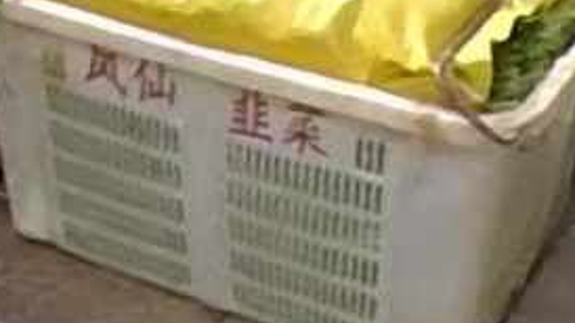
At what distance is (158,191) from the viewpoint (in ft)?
4.447

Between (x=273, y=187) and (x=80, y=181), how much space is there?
29.2cm

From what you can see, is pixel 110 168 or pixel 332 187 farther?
pixel 110 168

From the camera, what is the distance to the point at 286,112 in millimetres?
1205

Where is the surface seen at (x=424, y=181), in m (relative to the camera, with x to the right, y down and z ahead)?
(0.134, 0.019, 1.166)

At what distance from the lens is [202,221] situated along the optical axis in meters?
1.332

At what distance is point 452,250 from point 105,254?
0.475 meters

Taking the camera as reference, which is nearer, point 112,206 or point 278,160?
point 278,160

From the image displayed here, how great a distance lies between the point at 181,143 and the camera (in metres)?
1.288

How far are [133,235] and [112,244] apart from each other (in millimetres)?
53

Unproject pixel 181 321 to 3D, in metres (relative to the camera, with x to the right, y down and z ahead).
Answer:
(-0.122, 0.185, 1.407)

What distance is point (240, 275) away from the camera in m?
1.354

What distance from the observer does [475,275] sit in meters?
1.216

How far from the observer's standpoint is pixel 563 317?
1426 mm

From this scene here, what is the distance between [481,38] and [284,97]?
0.680ft

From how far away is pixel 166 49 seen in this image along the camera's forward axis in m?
1.217

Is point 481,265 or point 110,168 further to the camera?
point 110,168

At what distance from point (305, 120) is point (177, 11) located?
16.7cm

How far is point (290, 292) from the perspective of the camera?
1.331 meters

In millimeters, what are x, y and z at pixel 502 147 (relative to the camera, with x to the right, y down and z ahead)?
(204, -13, 1131)

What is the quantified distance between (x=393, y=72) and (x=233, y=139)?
0.216m
